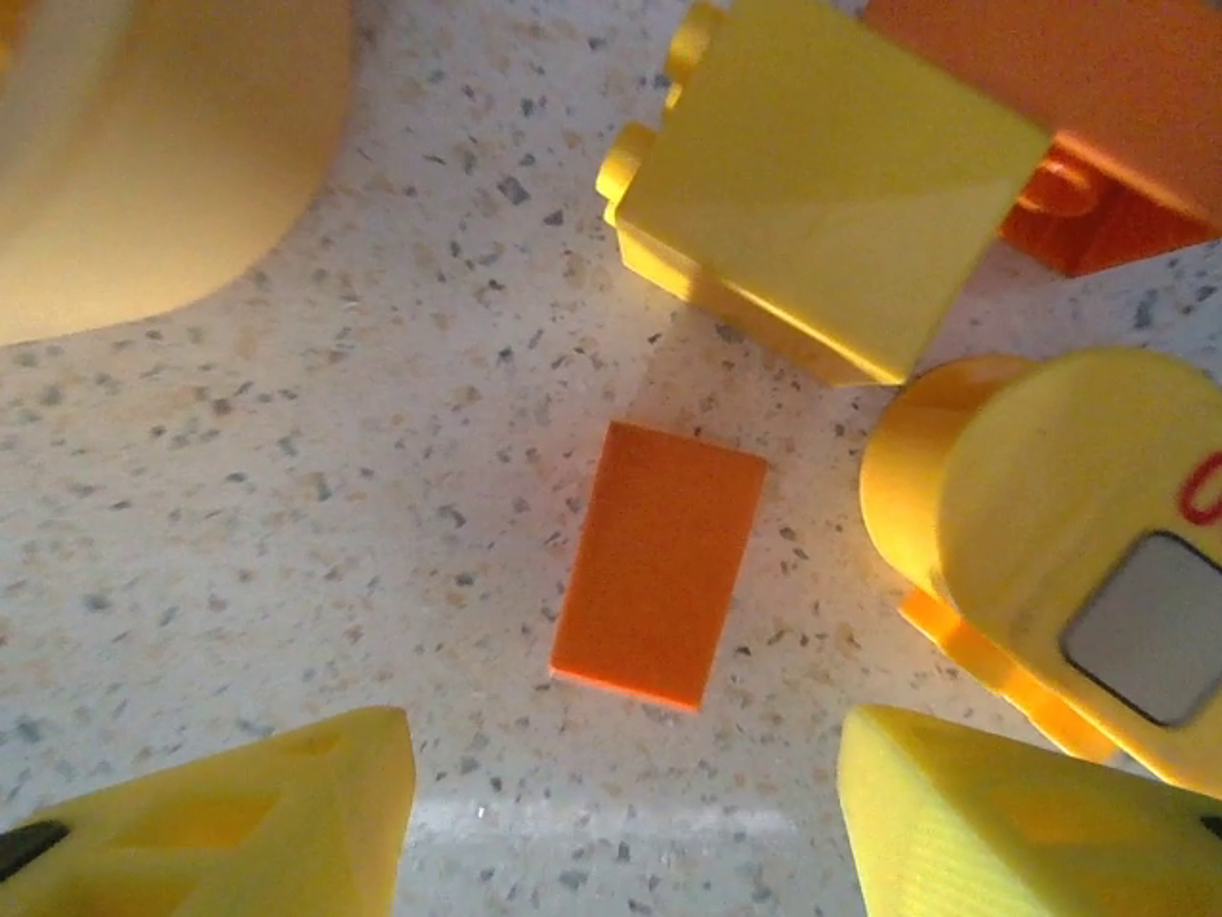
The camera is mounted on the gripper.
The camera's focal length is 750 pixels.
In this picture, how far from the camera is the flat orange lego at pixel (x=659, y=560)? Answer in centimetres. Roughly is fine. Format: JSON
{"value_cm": 9}
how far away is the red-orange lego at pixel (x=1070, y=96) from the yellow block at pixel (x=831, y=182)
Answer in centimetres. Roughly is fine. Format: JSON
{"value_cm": 3}
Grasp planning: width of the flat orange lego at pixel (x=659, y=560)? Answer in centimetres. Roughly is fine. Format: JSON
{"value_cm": 2}
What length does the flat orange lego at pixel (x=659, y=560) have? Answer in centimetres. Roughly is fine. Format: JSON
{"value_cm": 3}
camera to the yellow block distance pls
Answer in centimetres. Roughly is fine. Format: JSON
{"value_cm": 8}
